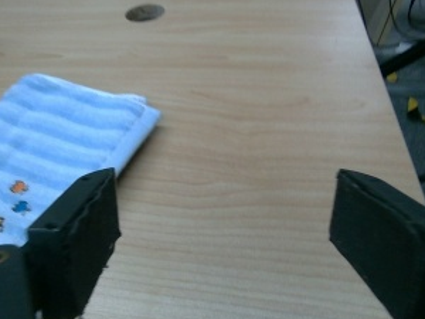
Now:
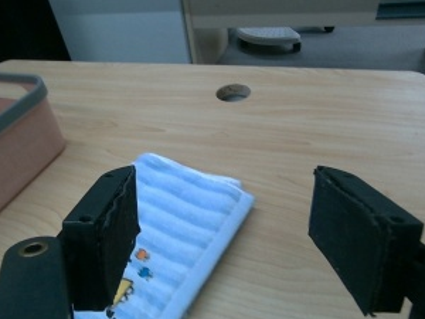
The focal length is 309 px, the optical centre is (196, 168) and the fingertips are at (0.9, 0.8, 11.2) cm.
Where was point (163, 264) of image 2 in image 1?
[45, 194]
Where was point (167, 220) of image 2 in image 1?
[54, 145]
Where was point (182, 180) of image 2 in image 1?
[73, 100]
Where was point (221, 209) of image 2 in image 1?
[119, 125]
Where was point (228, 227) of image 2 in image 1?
[127, 144]
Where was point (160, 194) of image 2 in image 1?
[47, 118]
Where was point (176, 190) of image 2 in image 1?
[66, 112]
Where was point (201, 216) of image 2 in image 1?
[95, 137]
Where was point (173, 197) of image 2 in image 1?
[62, 120]
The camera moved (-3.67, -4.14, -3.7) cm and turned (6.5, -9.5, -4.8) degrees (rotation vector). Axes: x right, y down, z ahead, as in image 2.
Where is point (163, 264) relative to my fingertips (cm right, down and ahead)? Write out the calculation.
Same point in image 1: (45, 194)
Lens distortion: small
With the camera's turn undone = (45, 194) rotated by (-6.5, 9.5, 4.8) degrees = (100, 217)
Parallax in x = 100 - 163 = -63 px
Pixels from centre = 100 - 196 = -96 px
Depth = (focal length · move right - pixels from centre · move ahead) / parallax = (309 · (-3.67) - (-96) · (-3.7)) / (-63) = (-1134.03 - 355.2) / (-63) = -1489.23 / (-63) = 23.6 cm
Right of the camera = (x - centre x) · depth / focal length = (163 - 196) · 23.6 / 309 = -2.5 cm
Down from the camera = (y - centre y) · depth / focal length = (264 - 168) · 23.6 / 309 = 7.3 cm
Offset = (right, down, depth) - fingertips = (-2.5, 7.3, 23.6) - (0.9, 0.8, 11.2) = (-3.4, 6.5, 12.4) cm
Would the fingertips close on that exact spot? no
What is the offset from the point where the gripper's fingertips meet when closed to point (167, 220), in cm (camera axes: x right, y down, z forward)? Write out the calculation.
Same point in image 1: (54, 145)
Lens distortion: small
With the camera's turn undone = (54, 145) rotated by (-6.5, 9.5, 4.8) degrees = (113, 171)
Parallax in x = 113 - 167 = -54 px
Pixels from centre = 113 - 196 = -83 px
Depth = (focal length · move right - pixels from centre · move ahead) / parallax = (309 · (-3.67) - (-83) · (-3.7)) / (-54) = (-1134.03 - 307.1) / (-54) = -1441.13 / (-54) = 26.7 cm
Right of the camera = (x - centre x) · depth / focal length = (167 - 196) · 26.7 / 309 = -2.5 cm
Down from the camera = (y - centre y) · depth / focal length = (220 - 168) · 26.7 / 309 = 4.5 cm
Offset = (right, down, depth) - fingertips = (-2.5, 4.5, 26.7) - (0.9, 0.8, 11.2) = (-3.4, 3.7, 15.5) cm
Would the fingertips close on that exact spot? no
